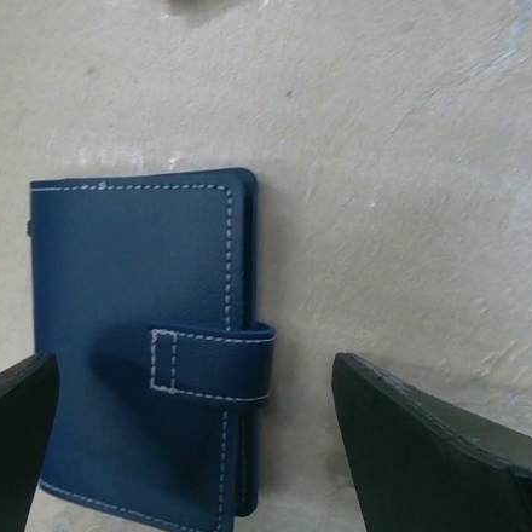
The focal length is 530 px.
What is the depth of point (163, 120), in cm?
16.8
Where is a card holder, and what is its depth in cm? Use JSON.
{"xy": [152, 330], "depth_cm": 14.9}
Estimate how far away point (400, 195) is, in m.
0.144
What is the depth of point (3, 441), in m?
0.104
